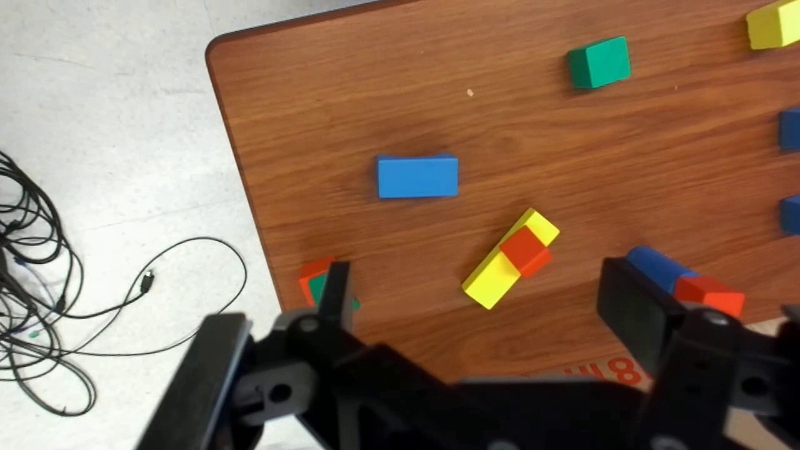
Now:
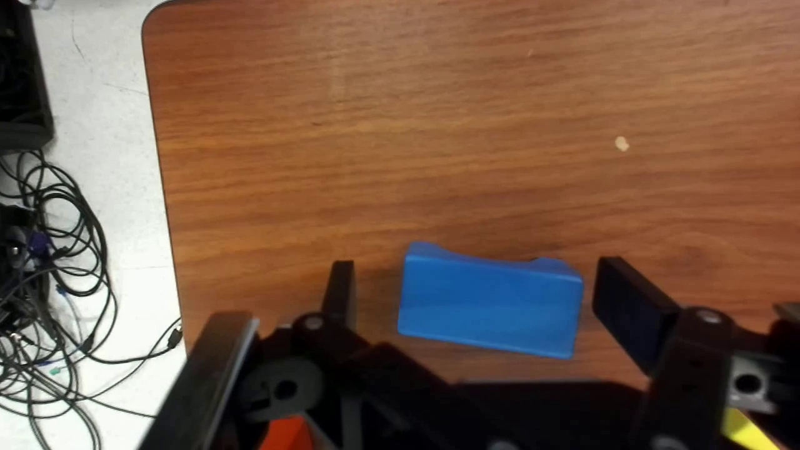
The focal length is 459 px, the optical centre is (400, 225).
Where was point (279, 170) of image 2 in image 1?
[301, 127]
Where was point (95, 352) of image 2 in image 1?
[69, 311]
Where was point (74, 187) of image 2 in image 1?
[9, 162]
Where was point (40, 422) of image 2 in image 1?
[29, 383]
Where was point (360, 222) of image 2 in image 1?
[349, 148]
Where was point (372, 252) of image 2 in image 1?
[356, 163]
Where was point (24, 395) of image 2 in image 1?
[6, 362]
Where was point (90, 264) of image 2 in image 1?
[45, 231]
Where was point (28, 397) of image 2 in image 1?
[11, 363]
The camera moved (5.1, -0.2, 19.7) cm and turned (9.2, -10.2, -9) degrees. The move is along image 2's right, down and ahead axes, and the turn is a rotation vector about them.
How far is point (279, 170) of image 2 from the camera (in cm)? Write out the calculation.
Same point in image 1: (301, 127)
Lens distortion: small
With the camera's turn undone = (301, 127) rotated by (-9.2, 10.2, 9) degrees = (395, 196)
Shift in x = 395 - 279 = 116 px
Pixels from centre = 395 - 400 = -5 px
Depth = (focal length × move right - pixels from centre × move ahead) / shift = (459 × 5.1 - (-5) × 19.7) / 116 = (2340.9 - (-98.5)) / 116 = 2439.4 / 116 = 21.0 cm
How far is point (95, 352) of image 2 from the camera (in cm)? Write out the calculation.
Same point in image 1: (69, 311)
Lens distortion: small
With the camera's turn undone = (69, 311) rotated by (-9.2, 10.2, 9) degrees = (158, 333)
Shift in x = 158 - 95 = 63 px
Pixels from centre = 158 - 400 = -242 px
Depth = (focal length × move right - pixels from centre × move ahead) / shift = (459 × 5.1 - (-242) × 19.7) / 63 = (2340.9 - (-4767.4)) / 63 = 7108.3 / 63 = 112.8 cm
